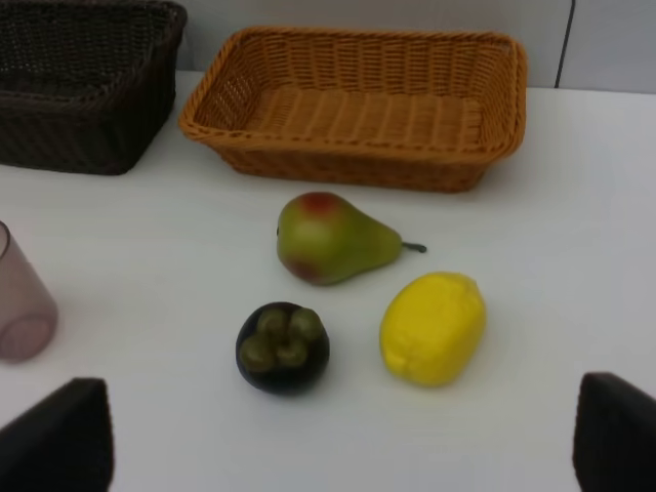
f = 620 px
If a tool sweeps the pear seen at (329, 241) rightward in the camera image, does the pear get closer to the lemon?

yes

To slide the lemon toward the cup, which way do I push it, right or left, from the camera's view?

left

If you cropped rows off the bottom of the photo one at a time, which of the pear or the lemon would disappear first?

the lemon

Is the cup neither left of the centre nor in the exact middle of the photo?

no

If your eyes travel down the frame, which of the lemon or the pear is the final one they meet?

the lemon

